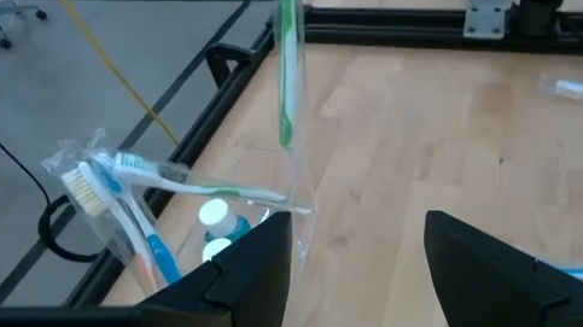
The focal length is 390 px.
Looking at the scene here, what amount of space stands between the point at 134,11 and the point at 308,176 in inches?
114.51

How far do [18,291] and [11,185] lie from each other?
1.988ft

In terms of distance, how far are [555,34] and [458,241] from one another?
1.662 feet

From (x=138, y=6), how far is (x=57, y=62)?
0.708 m

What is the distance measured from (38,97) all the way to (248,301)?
2.715 m

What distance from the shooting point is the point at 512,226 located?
32.9 cm

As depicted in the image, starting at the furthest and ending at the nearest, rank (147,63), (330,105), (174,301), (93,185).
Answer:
1. (147,63)
2. (330,105)
3. (93,185)
4. (174,301)

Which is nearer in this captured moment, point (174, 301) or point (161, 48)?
point (174, 301)

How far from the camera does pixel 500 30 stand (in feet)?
1.561

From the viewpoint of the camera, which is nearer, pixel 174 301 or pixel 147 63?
pixel 174 301

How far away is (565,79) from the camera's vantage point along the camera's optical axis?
426 millimetres

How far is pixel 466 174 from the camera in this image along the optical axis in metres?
0.374

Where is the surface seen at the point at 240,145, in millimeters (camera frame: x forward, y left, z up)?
(471, 59, 22)

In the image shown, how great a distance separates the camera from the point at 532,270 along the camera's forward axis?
67 millimetres

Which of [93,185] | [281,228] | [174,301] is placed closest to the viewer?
[174,301]

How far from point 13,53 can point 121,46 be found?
0.846m

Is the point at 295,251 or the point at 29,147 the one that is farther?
the point at 29,147

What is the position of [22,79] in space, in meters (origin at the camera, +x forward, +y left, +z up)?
(2.512, 1.656, 0.523)

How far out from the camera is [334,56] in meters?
0.552

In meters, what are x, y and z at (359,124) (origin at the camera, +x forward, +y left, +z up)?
(0.453, -0.080, 0.045)

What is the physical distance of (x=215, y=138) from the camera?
1.605ft

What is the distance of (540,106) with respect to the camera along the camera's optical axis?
0.409 meters

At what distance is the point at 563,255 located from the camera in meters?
0.303
